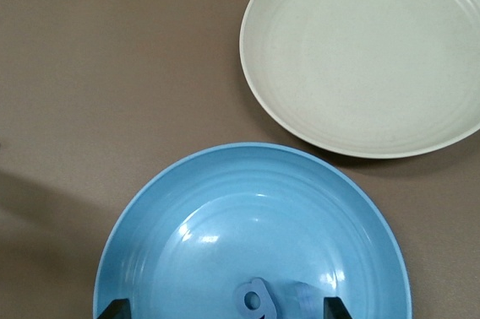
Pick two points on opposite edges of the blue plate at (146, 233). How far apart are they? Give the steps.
Actual span ≈ 19.3 cm
Edges: (100, 263), (404, 263)
Span in pixels = 404 - 100 = 304 px
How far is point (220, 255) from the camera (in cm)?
23.2
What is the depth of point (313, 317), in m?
0.192
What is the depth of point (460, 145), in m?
0.231
